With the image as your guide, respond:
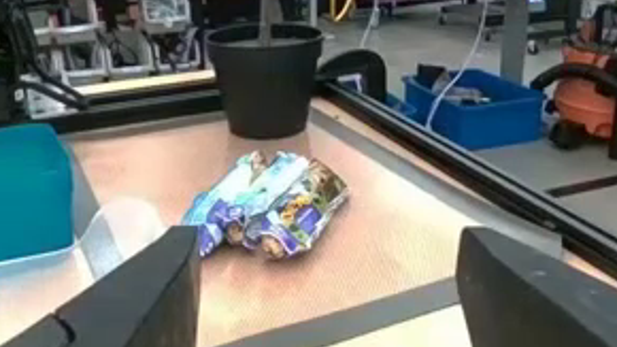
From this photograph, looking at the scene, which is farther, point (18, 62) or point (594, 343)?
point (18, 62)

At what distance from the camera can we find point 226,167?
60.7 centimetres

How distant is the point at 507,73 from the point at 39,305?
2677mm

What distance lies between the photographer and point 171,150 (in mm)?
647

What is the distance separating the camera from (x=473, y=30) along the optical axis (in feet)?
12.495

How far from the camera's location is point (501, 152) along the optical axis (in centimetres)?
250.0

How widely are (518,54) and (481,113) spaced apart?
1.654 ft

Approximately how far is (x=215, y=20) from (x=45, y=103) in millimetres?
1600

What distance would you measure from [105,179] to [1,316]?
0.652ft

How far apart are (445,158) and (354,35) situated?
3.057 metres

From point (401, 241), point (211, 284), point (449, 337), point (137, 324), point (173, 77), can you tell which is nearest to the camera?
point (137, 324)

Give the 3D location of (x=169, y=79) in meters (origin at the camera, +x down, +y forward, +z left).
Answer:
(-0.111, 0.804, 0.166)

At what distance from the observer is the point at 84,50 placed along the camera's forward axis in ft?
7.414

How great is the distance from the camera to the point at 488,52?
3.381 metres

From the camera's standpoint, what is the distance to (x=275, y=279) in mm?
440

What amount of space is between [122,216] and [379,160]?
22.7 cm

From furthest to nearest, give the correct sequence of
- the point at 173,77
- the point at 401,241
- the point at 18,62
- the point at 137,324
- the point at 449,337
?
the point at 173,77, the point at 18,62, the point at 401,241, the point at 449,337, the point at 137,324

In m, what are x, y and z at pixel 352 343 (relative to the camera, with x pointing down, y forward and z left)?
(0.092, 0.381, -0.023)

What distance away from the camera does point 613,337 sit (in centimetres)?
7.2

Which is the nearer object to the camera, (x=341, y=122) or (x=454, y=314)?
(x=454, y=314)

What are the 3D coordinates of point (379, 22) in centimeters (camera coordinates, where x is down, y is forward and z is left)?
(-86.1, 390.2, -39.9)

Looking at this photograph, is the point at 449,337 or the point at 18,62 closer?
the point at 449,337

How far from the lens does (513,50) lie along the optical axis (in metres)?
2.819
